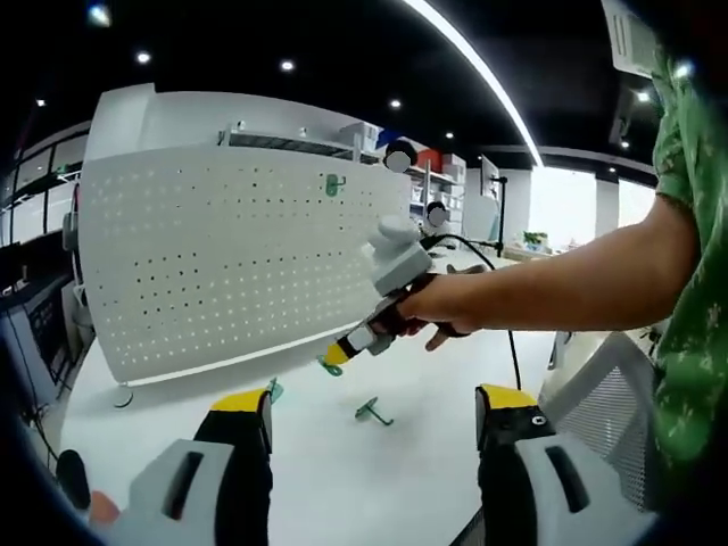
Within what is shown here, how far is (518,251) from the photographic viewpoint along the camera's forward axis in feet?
9.223

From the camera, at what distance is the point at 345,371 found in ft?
1.288

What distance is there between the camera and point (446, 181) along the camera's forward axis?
4201 mm

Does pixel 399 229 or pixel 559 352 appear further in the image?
pixel 559 352

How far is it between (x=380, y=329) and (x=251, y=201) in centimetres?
28.5

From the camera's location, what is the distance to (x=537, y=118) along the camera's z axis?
8.272ft

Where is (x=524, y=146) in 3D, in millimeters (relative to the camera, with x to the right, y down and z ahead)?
(3235, -2774, 3693)

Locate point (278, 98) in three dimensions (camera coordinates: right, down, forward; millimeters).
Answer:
(-1163, -2280, 2243)

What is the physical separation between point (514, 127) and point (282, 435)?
4998 mm

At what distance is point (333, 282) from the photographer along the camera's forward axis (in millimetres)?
498

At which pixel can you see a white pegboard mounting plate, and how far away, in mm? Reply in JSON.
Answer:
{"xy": [239, 267], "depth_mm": 354}

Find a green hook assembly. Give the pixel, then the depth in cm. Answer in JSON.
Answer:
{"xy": [332, 369], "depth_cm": 30.2}

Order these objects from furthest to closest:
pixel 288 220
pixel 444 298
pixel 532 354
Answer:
pixel 532 354, pixel 288 220, pixel 444 298

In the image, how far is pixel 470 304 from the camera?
21.0 centimetres

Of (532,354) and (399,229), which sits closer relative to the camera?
(399,229)

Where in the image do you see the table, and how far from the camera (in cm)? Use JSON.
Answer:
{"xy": [399, 466], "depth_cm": 21.0}

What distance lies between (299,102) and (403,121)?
196.8cm

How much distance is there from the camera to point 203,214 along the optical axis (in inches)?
11.47

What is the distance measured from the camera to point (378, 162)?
2.955 m

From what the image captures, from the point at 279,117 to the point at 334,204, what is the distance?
2838 mm
